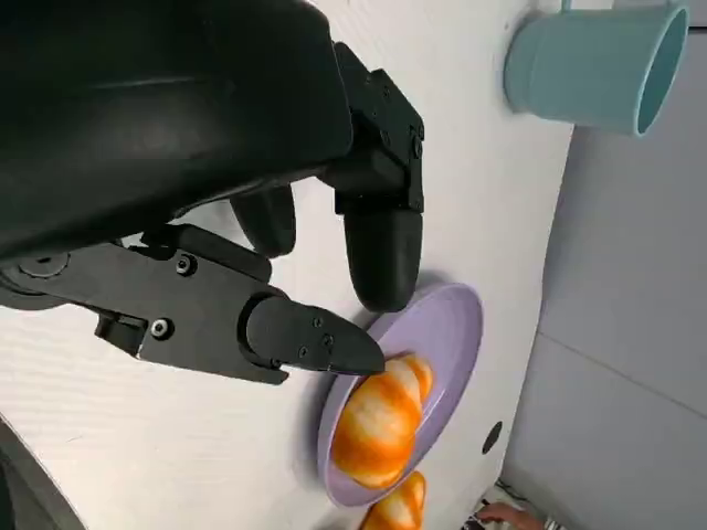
> What's the 3D distance the spot at <468, 448> to the spot at <485, 316> in millimeters? No need to be exact. Reply in plain English.
The segment joining the spot at <468, 448> and the spot at <485, 316> has a length of 226 millimeters.
> What's the 3D distance the spot at <683, 415> to the spot at <413, 493> in millimeters? No need to be exact. Reply in plain English.
The segment joining the spot at <683, 415> and the spot at <413, 493> has a length of 336 millimeters.
> What's the 3D distance the spot at <13, 390> to the spot at <662, 241> in millimeters? No need to be exact. Reply in plain English.
The segment joining the spot at <13, 390> and the spot at <662, 241> has a length of 523 millimeters.
> How much further from the lens than the spot at <413, 493> is the spot at <468, 448> in millimeters? No need to be exact. Reply in plain English.
The depth of the spot at <468, 448> minus the depth of the spot at <413, 493> comes out to 165 millimeters.
